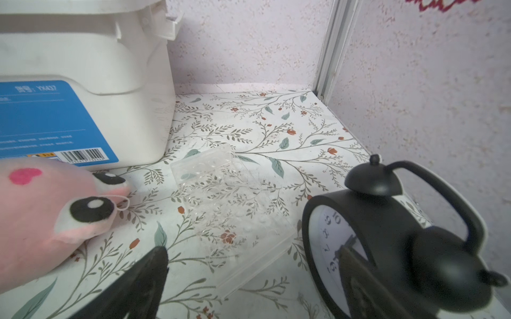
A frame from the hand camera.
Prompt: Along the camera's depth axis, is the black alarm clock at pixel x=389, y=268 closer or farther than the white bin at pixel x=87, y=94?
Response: closer

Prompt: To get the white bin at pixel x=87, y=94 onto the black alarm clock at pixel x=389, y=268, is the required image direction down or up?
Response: down

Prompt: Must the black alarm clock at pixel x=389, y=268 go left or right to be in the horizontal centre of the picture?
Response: left

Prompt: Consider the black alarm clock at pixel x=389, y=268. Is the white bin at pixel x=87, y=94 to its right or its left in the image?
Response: left

